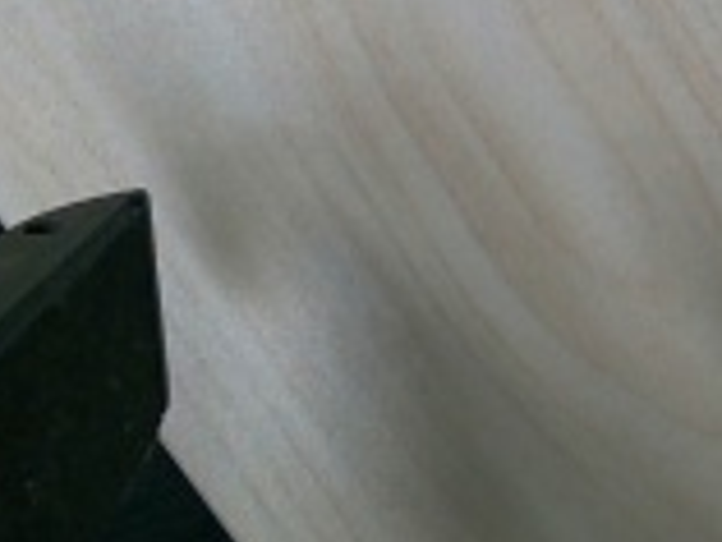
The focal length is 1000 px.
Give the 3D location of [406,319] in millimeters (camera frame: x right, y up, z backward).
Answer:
(6, -6, -119)

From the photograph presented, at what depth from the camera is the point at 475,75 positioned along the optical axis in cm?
11.0

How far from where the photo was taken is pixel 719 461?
0.119m

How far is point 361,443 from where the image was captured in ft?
0.410

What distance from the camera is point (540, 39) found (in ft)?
0.353

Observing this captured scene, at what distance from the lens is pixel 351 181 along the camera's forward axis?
116 millimetres

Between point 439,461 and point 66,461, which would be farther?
point 439,461

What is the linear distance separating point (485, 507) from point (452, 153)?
0.145 feet

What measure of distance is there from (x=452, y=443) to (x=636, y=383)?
23mm

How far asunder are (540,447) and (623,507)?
0.51 inches

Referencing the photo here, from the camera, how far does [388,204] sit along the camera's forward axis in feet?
0.379

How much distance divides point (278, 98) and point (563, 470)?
0.184 ft

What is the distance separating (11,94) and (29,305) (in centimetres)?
5.1

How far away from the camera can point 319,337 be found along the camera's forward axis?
12.2 cm

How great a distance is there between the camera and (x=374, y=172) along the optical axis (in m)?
0.115

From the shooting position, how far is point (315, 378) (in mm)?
123

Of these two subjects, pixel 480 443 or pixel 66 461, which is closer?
pixel 66 461

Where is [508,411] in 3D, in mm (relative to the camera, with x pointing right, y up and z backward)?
(18, -17, -121)

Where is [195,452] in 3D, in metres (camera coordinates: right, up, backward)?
(-0.019, -0.022, -0.128)

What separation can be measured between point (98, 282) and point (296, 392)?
44 mm
